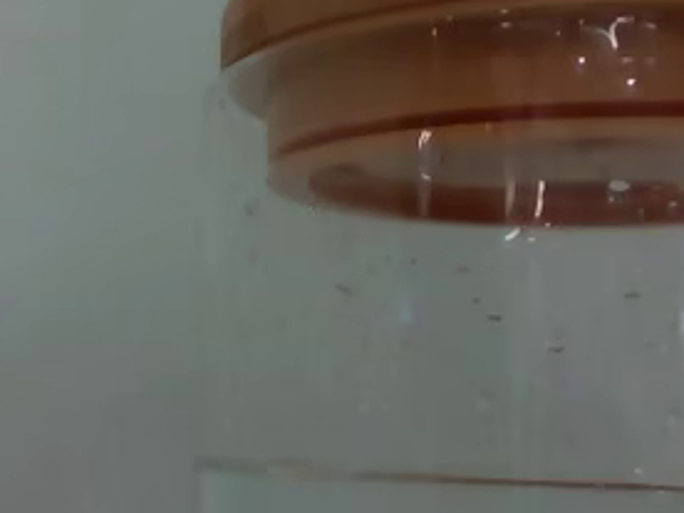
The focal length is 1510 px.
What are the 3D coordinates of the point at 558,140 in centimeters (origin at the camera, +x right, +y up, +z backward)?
(3.4, 1.9, -24.7)

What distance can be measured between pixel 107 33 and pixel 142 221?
4.7 cm

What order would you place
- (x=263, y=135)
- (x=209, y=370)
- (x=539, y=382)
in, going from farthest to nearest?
(x=209, y=370), (x=263, y=135), (x=539, y=382)

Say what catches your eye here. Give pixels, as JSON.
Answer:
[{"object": "water-filled jar", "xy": [588, 482]}]

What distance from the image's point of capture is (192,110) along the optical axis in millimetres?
367

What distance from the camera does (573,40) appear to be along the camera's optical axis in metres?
0.242

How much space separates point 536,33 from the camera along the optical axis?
0.242 metres

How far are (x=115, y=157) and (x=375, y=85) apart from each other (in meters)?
0.122

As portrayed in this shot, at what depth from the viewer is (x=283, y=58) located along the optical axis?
27.0cm

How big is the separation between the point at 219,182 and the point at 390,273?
0.352 feet

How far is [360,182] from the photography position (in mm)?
277

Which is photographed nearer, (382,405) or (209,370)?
(382,405)

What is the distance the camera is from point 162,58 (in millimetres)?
367

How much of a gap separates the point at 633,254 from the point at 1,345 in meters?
0.165

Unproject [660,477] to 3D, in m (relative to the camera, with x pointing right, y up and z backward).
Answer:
(0.050, -0.035, -0.249)

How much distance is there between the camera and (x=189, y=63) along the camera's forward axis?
0.368 metres

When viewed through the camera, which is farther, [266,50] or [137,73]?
[137,73]

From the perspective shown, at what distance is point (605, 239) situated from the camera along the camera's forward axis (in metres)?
0.254
